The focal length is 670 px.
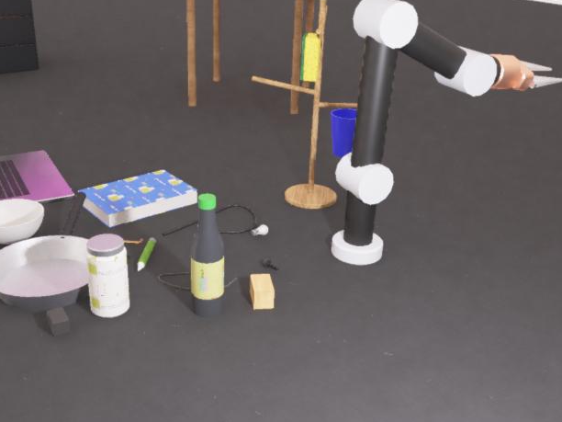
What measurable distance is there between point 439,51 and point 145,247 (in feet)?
2.383

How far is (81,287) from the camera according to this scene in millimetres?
1229

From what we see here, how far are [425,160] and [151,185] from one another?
840mm

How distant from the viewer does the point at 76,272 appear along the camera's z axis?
1350mm

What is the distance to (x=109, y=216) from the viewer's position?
5.039 feet

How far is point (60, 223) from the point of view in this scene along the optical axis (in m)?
1.552

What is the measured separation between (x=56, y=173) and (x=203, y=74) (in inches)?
48.78

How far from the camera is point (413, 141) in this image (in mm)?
2188

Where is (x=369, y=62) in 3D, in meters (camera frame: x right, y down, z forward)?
(0.169, -0.284, 1.283)

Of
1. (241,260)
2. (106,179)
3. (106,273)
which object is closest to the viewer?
(106,273)

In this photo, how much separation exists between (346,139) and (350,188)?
0.241 metres

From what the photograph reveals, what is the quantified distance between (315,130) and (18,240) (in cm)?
74.0

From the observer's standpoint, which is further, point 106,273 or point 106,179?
point 106,179

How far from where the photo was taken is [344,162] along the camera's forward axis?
1.405 meters

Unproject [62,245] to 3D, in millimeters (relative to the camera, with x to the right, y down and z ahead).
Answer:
(-463, 74, 1401)

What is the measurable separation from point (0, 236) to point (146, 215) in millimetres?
341

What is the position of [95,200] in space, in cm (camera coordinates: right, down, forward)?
(-44.6, -2.4, 159.4)

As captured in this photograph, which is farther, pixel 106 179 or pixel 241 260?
pixel 106 179

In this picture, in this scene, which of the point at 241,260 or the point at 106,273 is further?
the point at 241,260

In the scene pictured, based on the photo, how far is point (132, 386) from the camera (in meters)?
1.053

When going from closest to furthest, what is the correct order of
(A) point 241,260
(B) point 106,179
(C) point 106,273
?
1. (C) point 106,273
2. (A) point 241,260
3. (B) point 106,179

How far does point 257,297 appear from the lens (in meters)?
1.256

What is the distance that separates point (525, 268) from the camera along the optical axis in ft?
4.777
